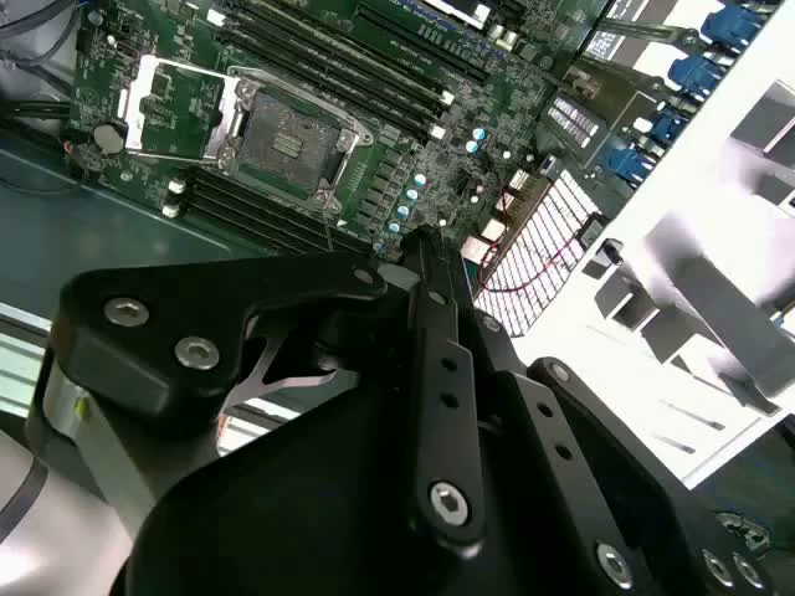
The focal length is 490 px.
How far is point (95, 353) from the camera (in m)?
0.070
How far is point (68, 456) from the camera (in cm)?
8.2
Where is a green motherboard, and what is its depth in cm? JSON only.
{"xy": [286, 124], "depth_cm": 33.0}
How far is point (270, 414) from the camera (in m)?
0.267
